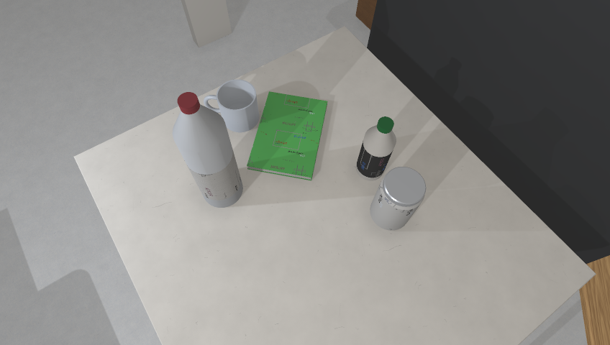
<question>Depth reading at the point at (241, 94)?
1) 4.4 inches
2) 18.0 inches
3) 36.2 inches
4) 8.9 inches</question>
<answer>3) 36.2 inches</answer>
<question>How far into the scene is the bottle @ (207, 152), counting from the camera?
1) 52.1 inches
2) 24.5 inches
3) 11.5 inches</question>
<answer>2) 24.5 inches</answer>
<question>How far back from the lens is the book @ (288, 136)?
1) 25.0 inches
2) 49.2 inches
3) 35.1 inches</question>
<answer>3) 35.1 inches</answer>
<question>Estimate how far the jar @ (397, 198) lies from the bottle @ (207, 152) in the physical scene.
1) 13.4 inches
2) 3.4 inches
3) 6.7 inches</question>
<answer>1) 13.4 inches</answer>
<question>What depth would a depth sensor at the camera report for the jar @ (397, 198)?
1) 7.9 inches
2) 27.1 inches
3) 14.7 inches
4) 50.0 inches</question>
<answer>2) 27.1 inches</answer>
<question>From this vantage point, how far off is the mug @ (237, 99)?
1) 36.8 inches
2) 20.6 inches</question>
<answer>1) 36.8 inches</answer>
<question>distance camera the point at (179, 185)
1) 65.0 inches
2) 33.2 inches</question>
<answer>2) 33.2 inches</answer>
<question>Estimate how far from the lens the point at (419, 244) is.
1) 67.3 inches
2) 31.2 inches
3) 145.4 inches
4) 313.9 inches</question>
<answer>2) 31.2 inches</answer>
